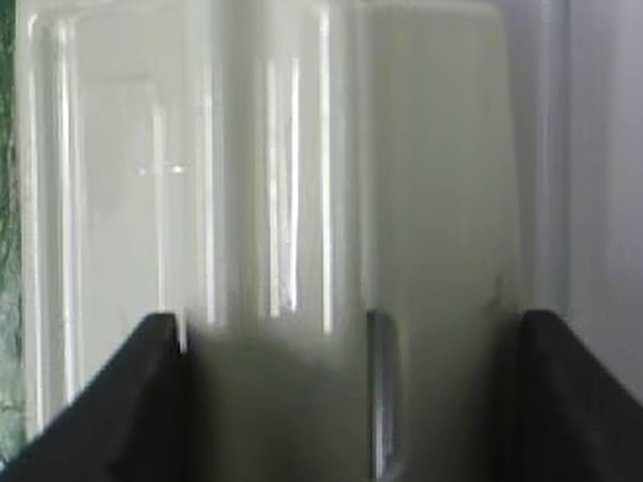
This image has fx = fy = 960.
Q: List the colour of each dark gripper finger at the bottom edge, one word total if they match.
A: black
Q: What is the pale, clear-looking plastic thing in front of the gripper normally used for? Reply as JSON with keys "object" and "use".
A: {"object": "pale plastic container or lid", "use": "holding or covering items"}
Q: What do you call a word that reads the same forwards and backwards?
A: a palindrome
Q: Please verify whether the lens is less than 4.4 cm from the spot at (295, 134).
A: no
Q: How far does the camera sit from the point at (251, 228)? Reply in plain English.
A: 10 cm or so.
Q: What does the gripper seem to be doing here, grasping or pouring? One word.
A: grasping
